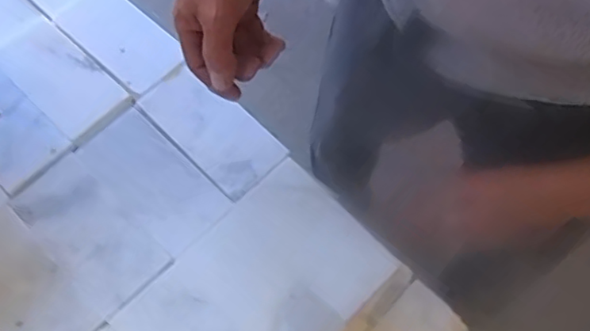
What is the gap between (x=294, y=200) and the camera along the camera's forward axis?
559 millimetres

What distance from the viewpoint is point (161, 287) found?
53.0cm

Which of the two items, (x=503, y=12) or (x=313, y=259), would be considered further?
(x=313, y=259)

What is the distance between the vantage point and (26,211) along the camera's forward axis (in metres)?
0.557

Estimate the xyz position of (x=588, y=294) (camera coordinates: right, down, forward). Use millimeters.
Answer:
(831, 365, 1667)

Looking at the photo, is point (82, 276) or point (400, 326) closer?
point (82, 276)

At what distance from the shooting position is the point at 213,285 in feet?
1.745

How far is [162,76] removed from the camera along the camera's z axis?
0.615 metres

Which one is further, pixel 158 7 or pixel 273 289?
pixel 158 7

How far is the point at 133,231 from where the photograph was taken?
54.8 cm

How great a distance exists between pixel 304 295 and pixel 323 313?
0.078 feet

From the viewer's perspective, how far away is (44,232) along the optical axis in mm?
547

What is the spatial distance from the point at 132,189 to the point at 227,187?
0.092 meters

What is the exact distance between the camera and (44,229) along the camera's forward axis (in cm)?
54.8

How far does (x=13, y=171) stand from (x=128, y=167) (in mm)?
110

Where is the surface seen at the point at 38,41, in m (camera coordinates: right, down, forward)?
(-0.277, -0.134, 0.635)

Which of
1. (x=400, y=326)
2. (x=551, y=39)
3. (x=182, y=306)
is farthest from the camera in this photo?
(x=400, y=326)

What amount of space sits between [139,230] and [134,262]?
3.1cm

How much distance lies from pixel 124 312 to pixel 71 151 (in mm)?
170

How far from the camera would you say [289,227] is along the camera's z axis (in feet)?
1.807

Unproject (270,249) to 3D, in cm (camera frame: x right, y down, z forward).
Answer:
(-2.2, 7.8, 54.4)

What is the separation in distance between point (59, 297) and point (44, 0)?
35.1cm

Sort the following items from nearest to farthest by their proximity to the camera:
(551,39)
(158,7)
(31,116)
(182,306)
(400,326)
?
(551,39) → (182,306) → (31,116) → (400,326) → (158,7)
